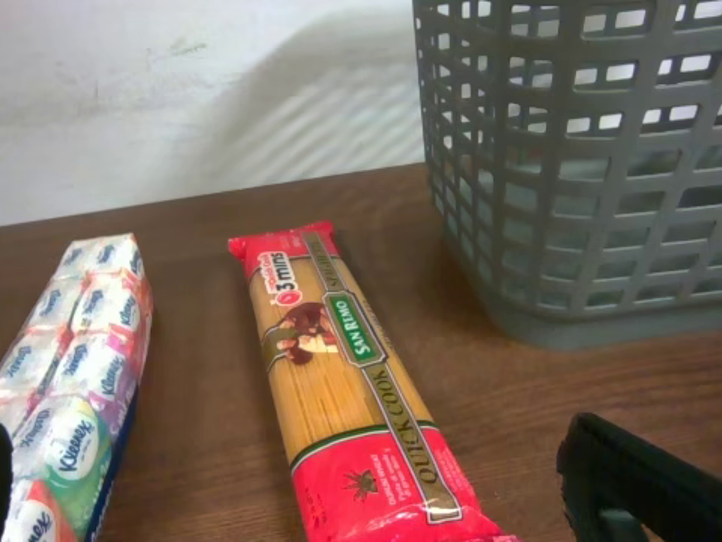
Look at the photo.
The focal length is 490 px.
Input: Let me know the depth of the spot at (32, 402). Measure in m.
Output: Maybe 0.237 m.
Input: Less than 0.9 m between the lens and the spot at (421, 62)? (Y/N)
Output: Y
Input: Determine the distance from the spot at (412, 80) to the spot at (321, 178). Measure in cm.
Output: The distance is about 16.0 cm.
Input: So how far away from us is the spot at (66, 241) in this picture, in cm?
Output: About 51.8 cm.
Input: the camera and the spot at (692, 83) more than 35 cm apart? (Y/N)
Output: N
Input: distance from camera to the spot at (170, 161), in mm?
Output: It's 573 mm away.
